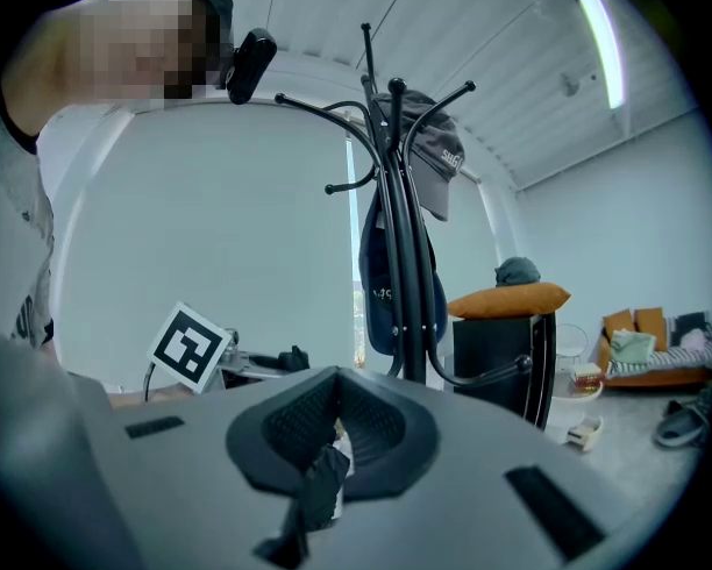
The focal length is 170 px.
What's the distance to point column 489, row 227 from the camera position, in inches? 64.0 in
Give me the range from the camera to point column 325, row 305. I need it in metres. 0.788 m
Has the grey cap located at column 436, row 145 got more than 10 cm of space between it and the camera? yep
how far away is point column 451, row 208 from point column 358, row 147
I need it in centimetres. 92.3 cm
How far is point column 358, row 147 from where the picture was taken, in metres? 1.039 m
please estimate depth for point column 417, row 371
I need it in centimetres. 20.2 cm
